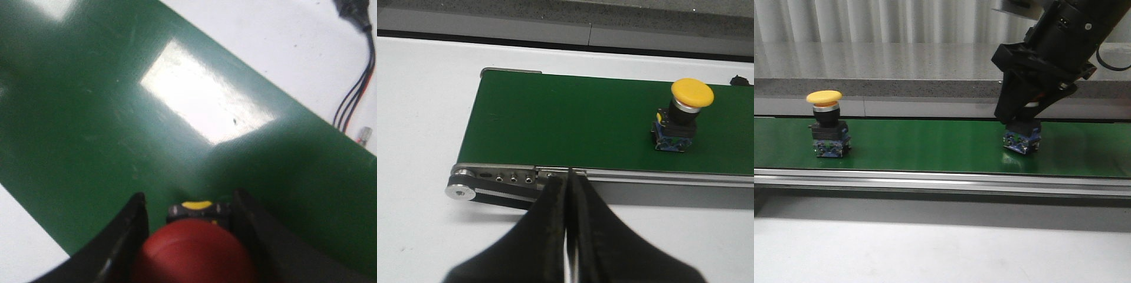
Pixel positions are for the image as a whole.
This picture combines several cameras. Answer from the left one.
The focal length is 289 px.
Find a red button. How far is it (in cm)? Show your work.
Location: (194, 254)
Edges: (141, 250), (245, 250)
Apparent span = 245 - 141 = 104 px
Real span ≈ 3.2 cm
Distance = focal length · real span / apparent span = 289 · 3.2 / 104 = 8.9 cm
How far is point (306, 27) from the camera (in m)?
0.221
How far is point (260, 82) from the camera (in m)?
0.156
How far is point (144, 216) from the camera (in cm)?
10.2
